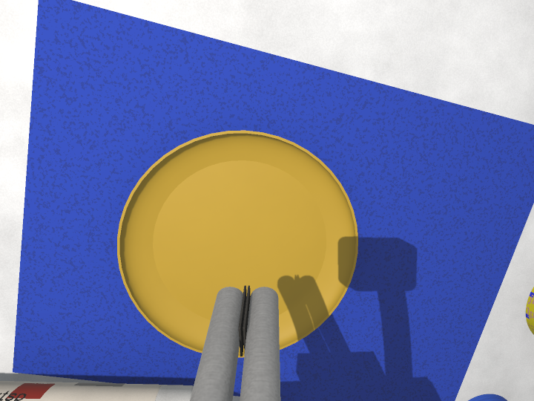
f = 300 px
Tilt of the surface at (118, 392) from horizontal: 77 deg
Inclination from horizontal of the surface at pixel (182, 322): 22 deg
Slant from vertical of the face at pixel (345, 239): 61 deg
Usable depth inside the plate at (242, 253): 10 millimeters
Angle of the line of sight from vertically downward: 13 deg
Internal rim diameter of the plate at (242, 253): 143 millimeters
